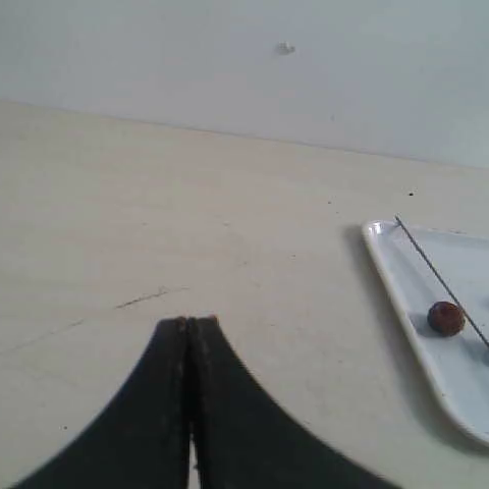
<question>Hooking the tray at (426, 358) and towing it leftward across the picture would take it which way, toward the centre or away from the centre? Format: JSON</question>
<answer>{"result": "toward the centre"}</answer>
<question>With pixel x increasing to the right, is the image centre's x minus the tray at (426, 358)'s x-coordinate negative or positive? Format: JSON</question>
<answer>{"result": "negative"}</answer>
